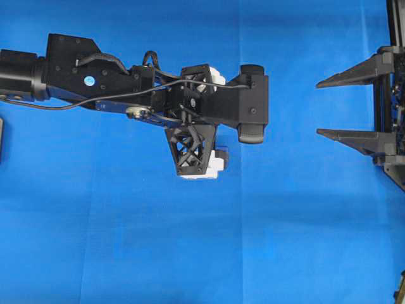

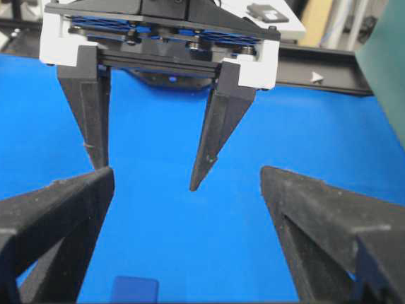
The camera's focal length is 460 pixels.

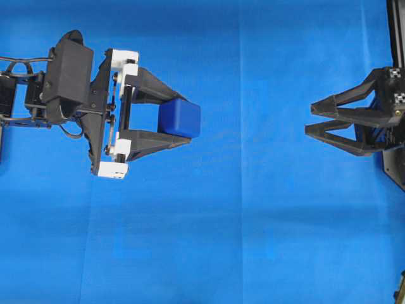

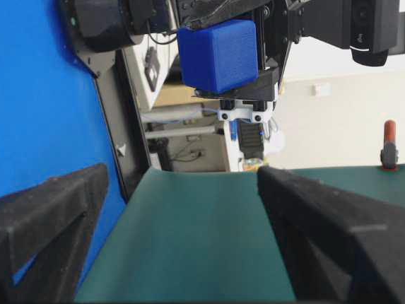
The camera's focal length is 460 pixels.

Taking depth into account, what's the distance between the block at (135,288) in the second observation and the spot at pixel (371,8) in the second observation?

2.930 meters.

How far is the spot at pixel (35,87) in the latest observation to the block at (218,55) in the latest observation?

0.406 meters.

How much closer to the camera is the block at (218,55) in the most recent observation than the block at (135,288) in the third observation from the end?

0.117 meters.

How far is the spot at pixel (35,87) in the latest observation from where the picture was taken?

0.617 meters.

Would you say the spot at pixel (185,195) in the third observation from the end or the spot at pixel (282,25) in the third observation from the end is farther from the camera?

The spot at pixel (282,25) in the third observation from the end.

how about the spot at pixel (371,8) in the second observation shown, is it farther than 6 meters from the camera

No.

